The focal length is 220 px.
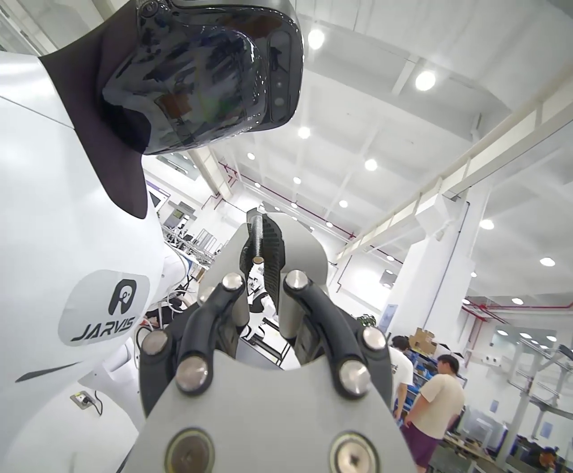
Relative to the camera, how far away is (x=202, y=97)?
231 mm

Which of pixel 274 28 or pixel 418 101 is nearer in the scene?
pixel 274 28

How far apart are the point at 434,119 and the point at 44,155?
188.35 inches

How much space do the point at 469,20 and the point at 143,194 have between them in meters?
4.07

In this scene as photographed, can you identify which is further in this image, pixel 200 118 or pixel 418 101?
pixel 418 101

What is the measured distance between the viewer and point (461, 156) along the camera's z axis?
3754 mm

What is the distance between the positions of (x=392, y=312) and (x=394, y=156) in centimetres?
327.7

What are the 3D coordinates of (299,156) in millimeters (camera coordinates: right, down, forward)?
(620, -1990, 6028)

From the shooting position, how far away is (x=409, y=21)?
8.560ft

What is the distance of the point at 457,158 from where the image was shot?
12.530ft

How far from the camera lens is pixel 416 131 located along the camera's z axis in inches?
149.98

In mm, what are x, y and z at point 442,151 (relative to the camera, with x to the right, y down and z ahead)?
(3084, -1438, 3847)

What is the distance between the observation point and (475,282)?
20.153ft

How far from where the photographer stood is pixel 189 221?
25.061ft

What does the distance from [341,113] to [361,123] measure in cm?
44.2

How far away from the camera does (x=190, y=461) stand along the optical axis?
0.139 ft

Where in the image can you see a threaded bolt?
[256, 233]

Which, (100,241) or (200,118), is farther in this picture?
(200,118)
